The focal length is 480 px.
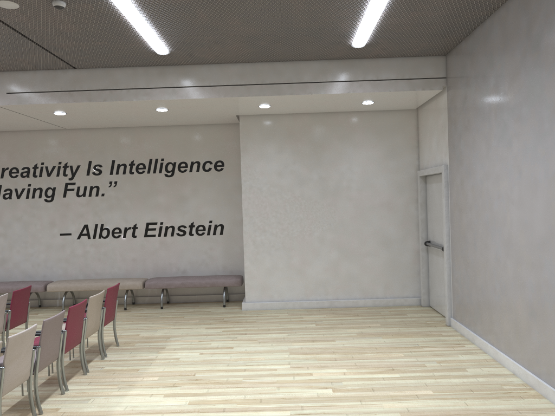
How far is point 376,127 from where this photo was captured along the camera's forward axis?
861 cm

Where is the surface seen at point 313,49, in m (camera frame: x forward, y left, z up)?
(6.56, -0.49, 2.17)

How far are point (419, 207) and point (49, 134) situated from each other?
7.26m

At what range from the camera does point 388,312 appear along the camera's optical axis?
812 centimetres

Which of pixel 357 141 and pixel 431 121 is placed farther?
pixel 357 141

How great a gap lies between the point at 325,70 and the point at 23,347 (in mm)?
5235

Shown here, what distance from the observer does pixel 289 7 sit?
510cm

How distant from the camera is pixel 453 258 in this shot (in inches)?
276

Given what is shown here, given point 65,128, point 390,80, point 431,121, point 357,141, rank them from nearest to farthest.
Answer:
1. point 390,80
2. point 431,121
3. point 357,141
4. point 65,128

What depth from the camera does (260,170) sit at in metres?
8.65

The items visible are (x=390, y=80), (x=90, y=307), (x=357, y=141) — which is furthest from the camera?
(x=357, y=141)

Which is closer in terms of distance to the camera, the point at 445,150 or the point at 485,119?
the point at 485,119

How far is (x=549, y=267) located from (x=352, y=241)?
171 inches

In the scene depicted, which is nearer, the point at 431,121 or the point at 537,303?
the point at 537,303

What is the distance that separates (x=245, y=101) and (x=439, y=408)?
502cm

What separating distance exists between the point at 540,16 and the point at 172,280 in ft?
23.2

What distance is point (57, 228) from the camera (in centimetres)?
957

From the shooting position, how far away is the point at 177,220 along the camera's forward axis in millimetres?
9535

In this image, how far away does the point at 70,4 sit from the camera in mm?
4860

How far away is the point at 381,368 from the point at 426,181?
3.96 m

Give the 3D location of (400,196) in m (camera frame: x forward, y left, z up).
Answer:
(8.62, -2.21, 0.21)

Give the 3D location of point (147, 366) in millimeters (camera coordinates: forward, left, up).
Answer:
(5806, 1575, -1910)

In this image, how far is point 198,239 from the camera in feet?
31.3
